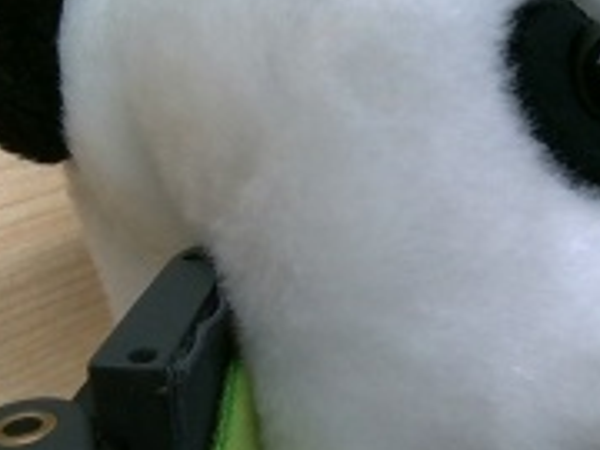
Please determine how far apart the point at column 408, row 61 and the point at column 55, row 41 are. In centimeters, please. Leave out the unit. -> 7
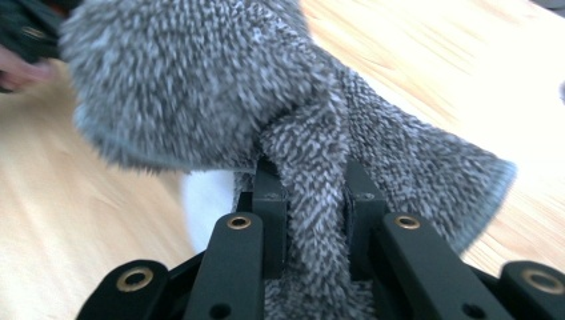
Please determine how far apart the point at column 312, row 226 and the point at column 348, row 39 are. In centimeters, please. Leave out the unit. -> 28
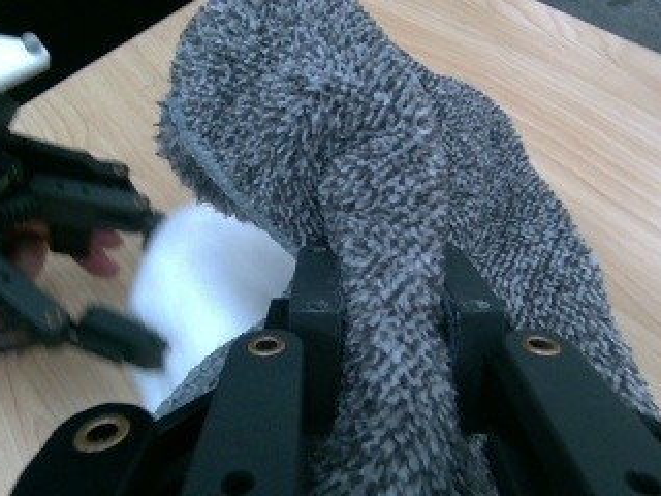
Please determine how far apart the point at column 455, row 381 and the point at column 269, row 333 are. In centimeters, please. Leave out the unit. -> 3
